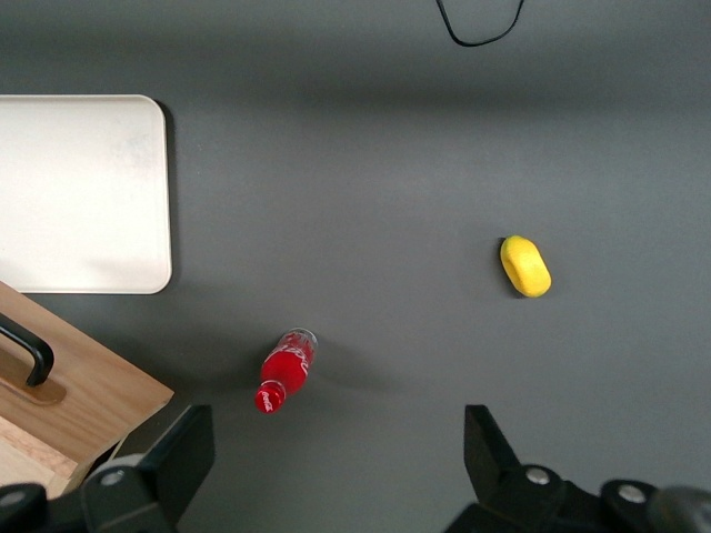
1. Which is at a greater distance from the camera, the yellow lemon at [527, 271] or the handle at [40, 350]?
In terms of distance to the camera, between the yellow lemon at [527, 271] and the handle at [40, 350] the larger belongs to the yellow lemon.
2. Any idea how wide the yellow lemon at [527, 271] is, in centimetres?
Edge to edge, the yellow lemon at [527, 271] spans 4.6 cm.
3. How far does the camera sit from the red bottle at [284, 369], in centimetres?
The camera is separated from the red bottle at [284, 369] by 47.7 cm.
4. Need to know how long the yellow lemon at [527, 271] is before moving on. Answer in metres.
The longest visible dimension of the yellow lemon at [527, 271] is 0.087 m.
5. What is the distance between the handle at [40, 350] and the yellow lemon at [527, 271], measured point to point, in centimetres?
The distance of the handle at [40, 350] from the yellow lemon at [527, 271] is about 51.3 cm.
